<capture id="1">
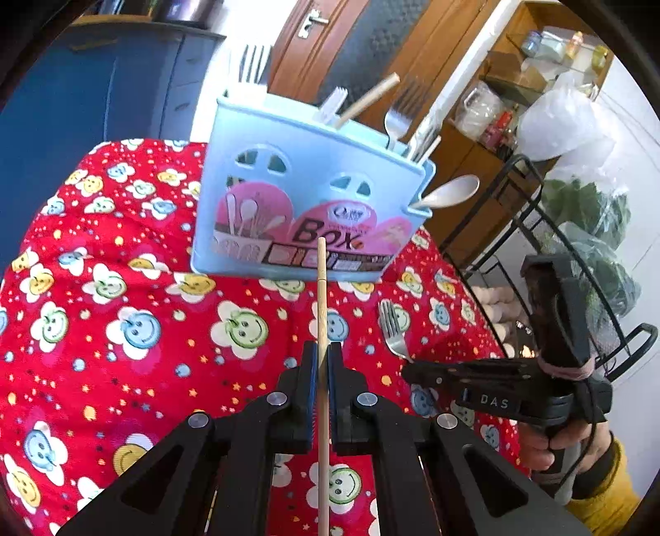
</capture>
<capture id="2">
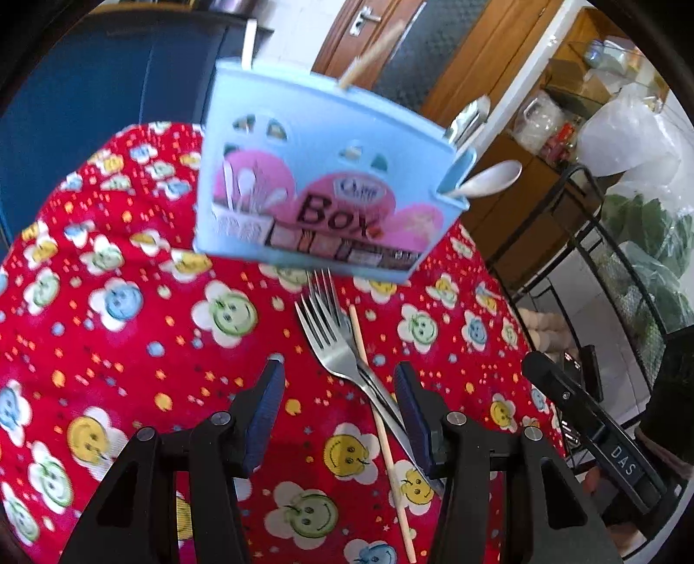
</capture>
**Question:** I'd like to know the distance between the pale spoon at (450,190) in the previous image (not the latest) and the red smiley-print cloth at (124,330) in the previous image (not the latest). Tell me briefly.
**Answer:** Straight line: 11.3 in.

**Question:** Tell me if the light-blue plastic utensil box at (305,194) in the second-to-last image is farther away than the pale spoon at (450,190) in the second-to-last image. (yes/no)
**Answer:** no

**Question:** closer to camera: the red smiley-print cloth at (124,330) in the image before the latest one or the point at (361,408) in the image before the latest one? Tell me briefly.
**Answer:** I'd say the point at (361,408) in the image before the latest one.

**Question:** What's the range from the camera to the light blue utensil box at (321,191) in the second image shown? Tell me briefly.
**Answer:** I'd estimate 5.8 in.

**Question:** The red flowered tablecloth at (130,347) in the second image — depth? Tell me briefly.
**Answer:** The camera is 4.6 in from the red flowered tablecloth at (130,347) in the second image.

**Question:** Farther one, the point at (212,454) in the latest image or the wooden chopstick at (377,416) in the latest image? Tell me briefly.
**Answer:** The wooden chopstick at (377,416) in the latest image.

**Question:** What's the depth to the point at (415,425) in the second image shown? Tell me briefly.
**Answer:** Looks like 3.2 in.

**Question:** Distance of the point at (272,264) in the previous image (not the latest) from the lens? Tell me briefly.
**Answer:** Roughly 7.8 in.

